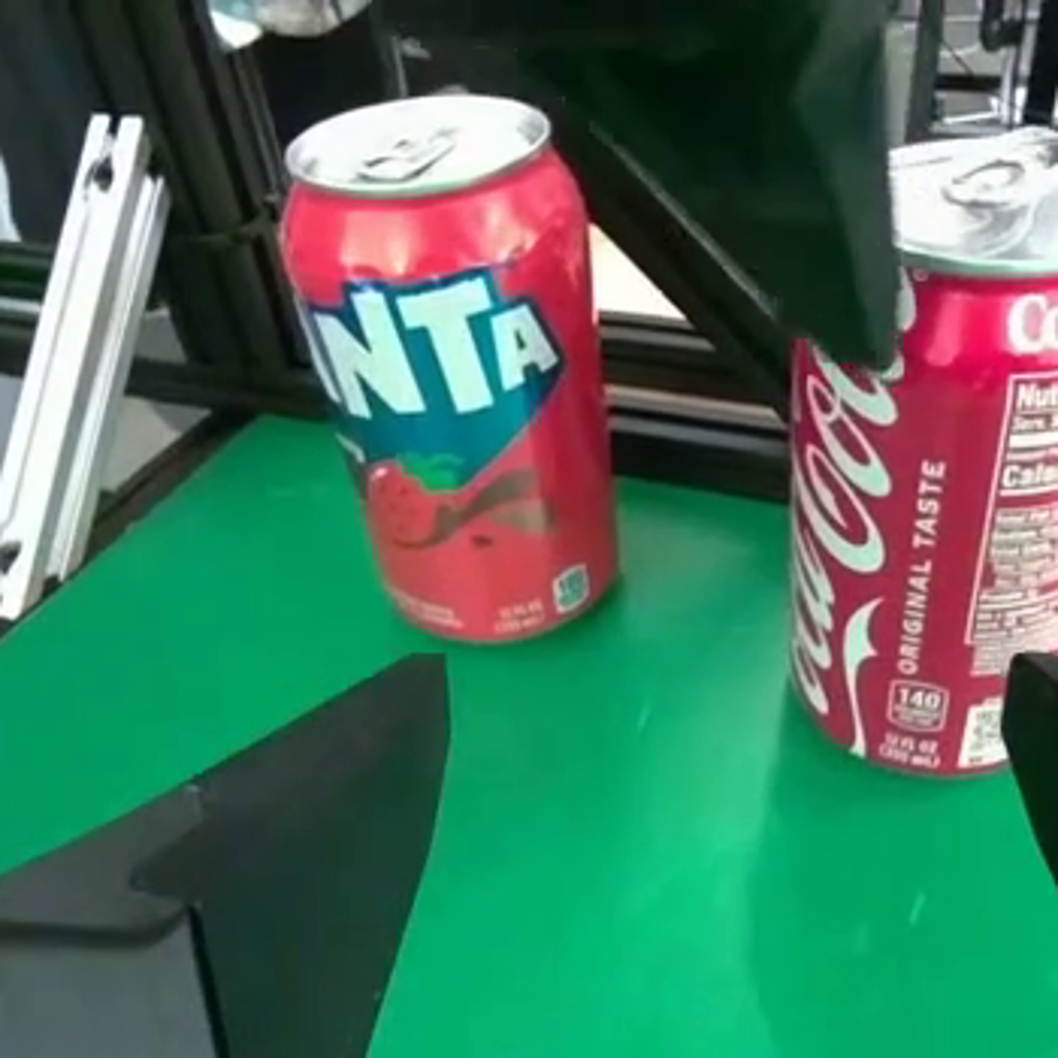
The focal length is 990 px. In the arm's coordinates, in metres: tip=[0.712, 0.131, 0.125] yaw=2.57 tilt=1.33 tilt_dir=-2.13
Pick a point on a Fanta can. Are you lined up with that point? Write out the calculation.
Fanta can: at (451, 361)
Spot straight below the gripper: below the image
Offset right in the image ≈ -0.053 m
Offset up in the image ≈ 0.104 m
Image right, in the arm's axes = (cos(yaw), sin(yaw)) = (cos(2.57), sin(2.57)) = (-0.841, 0.541)
Image up, in the arm's axes = (-sin(yaw), cos(yaw)) = (-0.541, -0.841)
Move = offset right × image right + offset up × image up = -0.053 × (-0.841, 0.541) + 0.104 × (-0.541, -0.841) = (-0.012, -0.116) m
New position = tip + move = (0.712, 0.131) + (-0.012, -0.116) = (0.700, 0.015) m
Length of the move = √((-0.012)² + (-0.116)²) = 0.117 m
Lined up (within 0.02 m)? 0.117 ≥ 0.02, so no
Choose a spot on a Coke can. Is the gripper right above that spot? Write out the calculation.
Coke can: at (980, 482)
Spot straight below the gripper: below the image
Offset right in the image ≈ 0.043 m
Offset up in the image ≈ 0.059 m
Image right, in the arm's axes = (cos(yaw), sin(yaw)) = (cos(2.57), sin(2.57)) = (-0.841, 0.541)
Image up, in the arm's axes = (-sin(yaw), cos(yaw)) = (-0.541, -0.841)
Move = offset right × image right + offset up × image up = 0.043 × (-0.841, 0.541) + 0.059 × (-0.541, -0.841) = (-0.068, -0.026) m
New position = tip + move = (0.712, 0.131) + (-0.068, -0.026) = (0.644, 0.105) m
Length of the move = √((-0.068)² + (-0.026)²) = 0.073 m
Lined up (within 0.02 m)? 0.073 ≥ 0.02, so no
